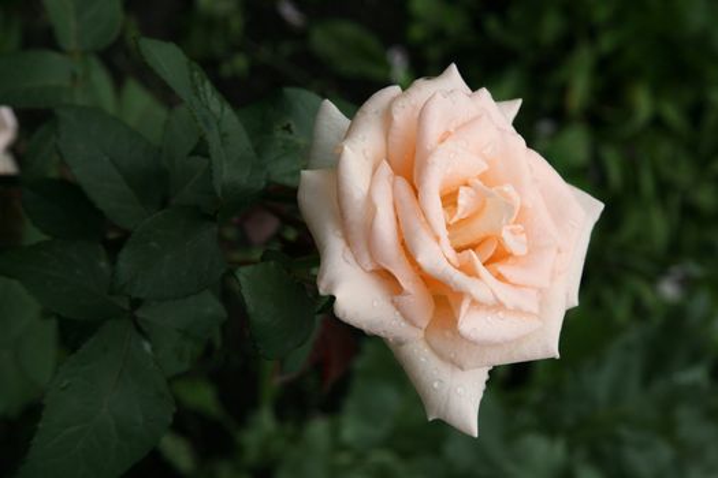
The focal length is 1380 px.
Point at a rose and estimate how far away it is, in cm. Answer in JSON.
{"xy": [443, 235], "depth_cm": 36.1}
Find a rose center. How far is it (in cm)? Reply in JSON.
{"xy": [484, 220], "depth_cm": 37.0}
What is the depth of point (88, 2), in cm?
48.5
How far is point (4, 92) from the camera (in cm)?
47.3
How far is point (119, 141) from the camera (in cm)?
44.2
